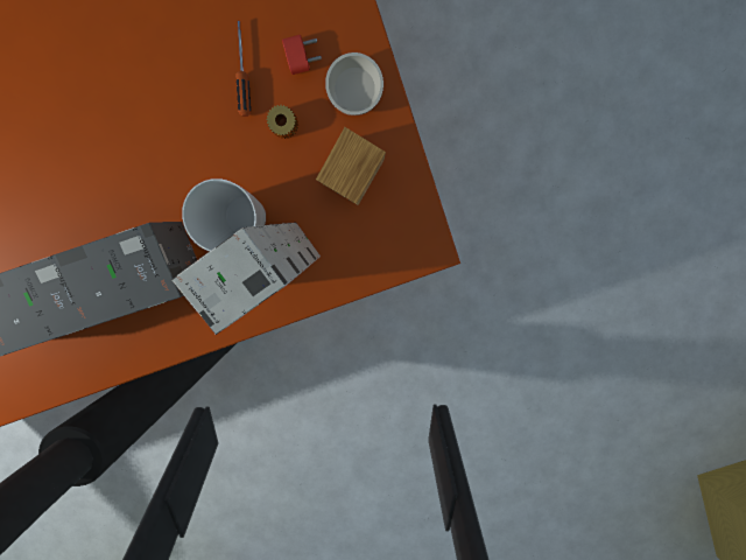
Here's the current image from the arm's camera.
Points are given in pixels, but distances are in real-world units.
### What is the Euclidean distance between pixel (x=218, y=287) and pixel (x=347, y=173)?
0.193 m

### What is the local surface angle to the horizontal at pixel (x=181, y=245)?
90°

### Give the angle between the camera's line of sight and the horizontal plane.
80°

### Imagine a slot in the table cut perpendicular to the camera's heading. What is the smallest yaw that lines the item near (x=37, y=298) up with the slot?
18°

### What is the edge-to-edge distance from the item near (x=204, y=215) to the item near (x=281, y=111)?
0.076 m

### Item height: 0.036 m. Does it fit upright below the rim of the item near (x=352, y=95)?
no

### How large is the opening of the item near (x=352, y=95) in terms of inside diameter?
0.060 m

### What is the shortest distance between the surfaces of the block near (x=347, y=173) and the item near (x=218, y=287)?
0.059 m

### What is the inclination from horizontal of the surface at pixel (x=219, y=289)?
0°

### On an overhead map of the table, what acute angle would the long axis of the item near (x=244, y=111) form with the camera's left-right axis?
89°

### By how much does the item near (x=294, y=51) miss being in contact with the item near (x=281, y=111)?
0.039 m

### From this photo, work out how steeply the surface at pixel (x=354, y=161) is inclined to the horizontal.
0°

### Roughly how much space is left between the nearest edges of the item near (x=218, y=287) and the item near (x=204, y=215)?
0.004 m

